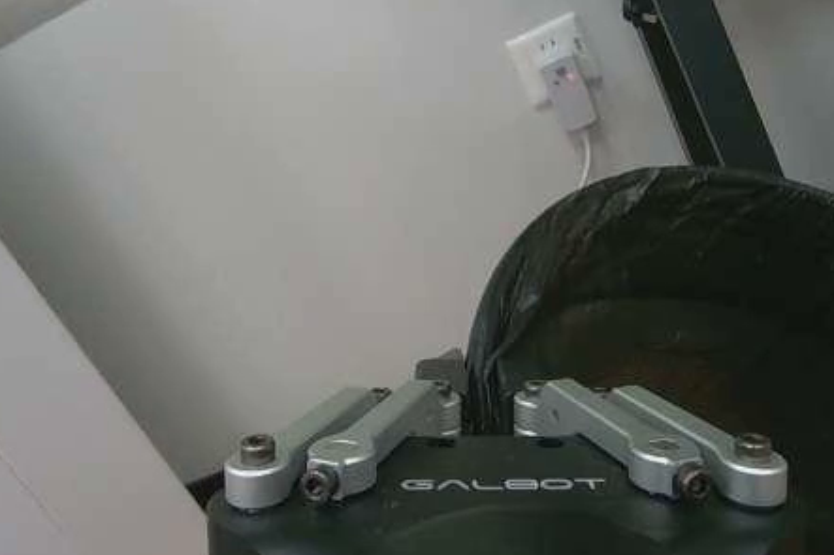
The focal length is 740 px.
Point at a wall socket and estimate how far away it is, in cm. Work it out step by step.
Location: (558, 40)
Endpoints: (520, 76), (587, 45)
Apparent size = √((587 − 520)² + (76 − 45)²) = 74 px
True size ≈ 8.3 cm
Distance = focal length × true size ÷ apparent size = 740 × 8.3 ÷ 74 = 83.0 cm
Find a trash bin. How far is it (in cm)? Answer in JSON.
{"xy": [774, 305], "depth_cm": 31.8}
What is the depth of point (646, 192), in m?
0.29
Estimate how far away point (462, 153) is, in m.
0.90
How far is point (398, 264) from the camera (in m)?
0.95
